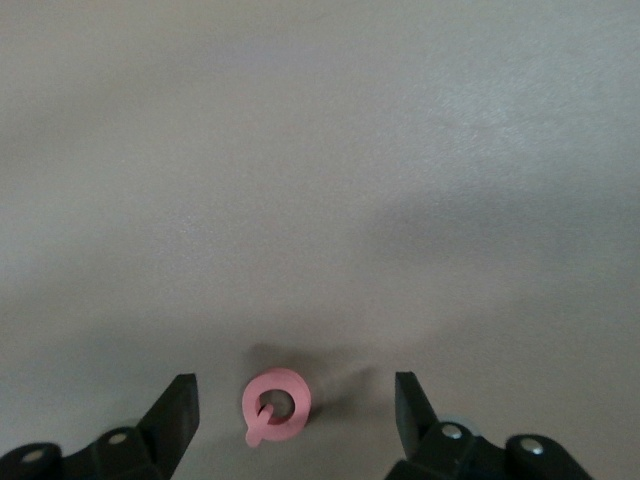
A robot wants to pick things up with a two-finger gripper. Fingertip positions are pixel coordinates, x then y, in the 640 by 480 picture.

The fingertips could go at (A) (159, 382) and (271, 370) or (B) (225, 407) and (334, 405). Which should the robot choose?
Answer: B

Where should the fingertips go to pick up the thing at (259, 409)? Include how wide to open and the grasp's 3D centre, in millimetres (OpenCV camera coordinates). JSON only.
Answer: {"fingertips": [[225, 381], [329, 423]], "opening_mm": 54, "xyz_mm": [-22, 78, 187]}

